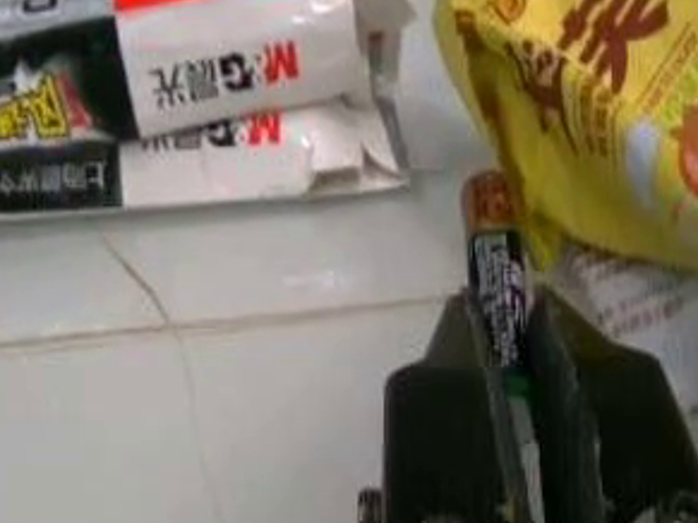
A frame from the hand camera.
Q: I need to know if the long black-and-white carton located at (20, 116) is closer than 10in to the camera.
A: yes
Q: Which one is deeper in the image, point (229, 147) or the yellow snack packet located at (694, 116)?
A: point (229, 147)
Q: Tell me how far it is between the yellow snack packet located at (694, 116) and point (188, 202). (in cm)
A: 10.6
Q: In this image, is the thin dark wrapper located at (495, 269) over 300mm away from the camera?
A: no
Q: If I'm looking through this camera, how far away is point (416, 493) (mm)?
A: 91
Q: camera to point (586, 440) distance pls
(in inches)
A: 3.7
